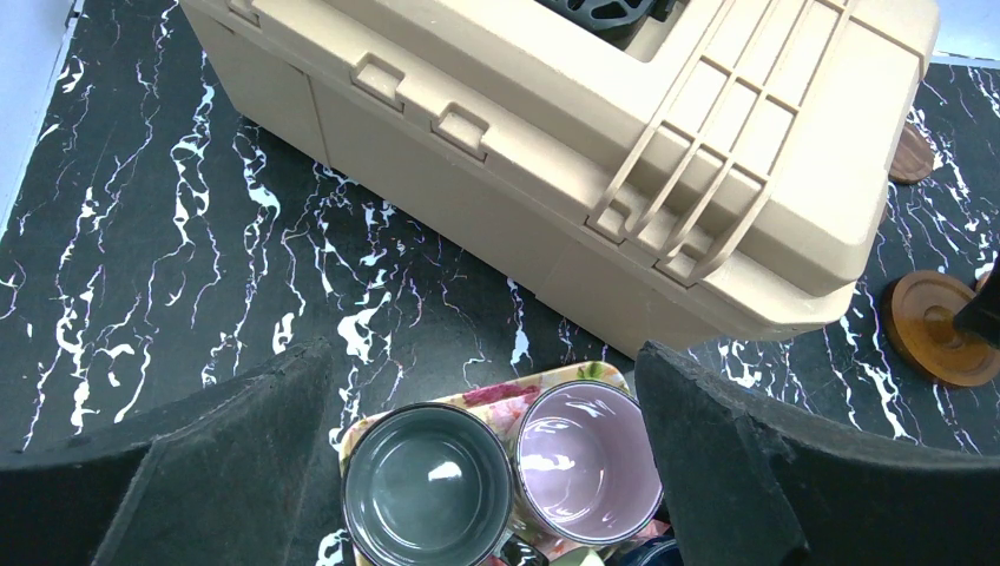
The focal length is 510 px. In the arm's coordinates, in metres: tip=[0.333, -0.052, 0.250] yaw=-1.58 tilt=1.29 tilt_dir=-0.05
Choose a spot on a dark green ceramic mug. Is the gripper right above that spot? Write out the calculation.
Dark green ceramic mug: pixel (428, 476)
Spot straight below the gripper: (439, 430)
Error right in the image ≈ -0.003 m
Error up in the image ≈ -0.024 m
Image right, in the arm's axes = (cos(yaw), sin(yaw)) = (cos(-1.58), sin(-1.58)) = (-0.009, -1.000)
Image up, in the arm's axes = (-sin(yaw), cos(yaw)) = (1.000, -0.009)
Move = error right × image right + error up × image up = -0.003 × (-0.009, -1.000) + (-0.024) × (1.000, -0.009) = (-0.024, 0.003) m
Goal = tip + move = (0.333, -0.052) + (-0.024, 0.003) = (0.309, -0.049) m
Distance to move = √((-0.024)² + 0.003²) = 0.024 m
Lined up (within 0.02 m)? 0.024 ≥ 0.02, so no
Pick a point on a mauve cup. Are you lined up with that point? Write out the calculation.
Mauve cup: pixel (581, 453)
Spot straight below the gripper: (439, 430)
Error right in the image ≈ 0.087 m
Error up in the image ≈ -0.012 m
Image right, in the arm's axes = (cos(yaw), sin(yaw)) = (cos(-1.58), sin(-1.58)) = (-0.009, -1.000)
Image up, in the arm's axes = (-sin(yaw), cos(yaw)) = (1.000, -0.009)
Move = error right × image right + error up × image up = 0.087 × (-0.009, -1.000) + (-0.012) × (1.000, -0.009) = (-0.013, -0.087) m
Goal = tip + move = (0.333, -0.052) + (-0.013, -0.087) = (0.320, -0.139) m
Distance to move = √((-0.013)² + (-0.087)²) = 0.088 m
Lined up (within 0.02 m)? 0.088 ≥ 0.02, so no
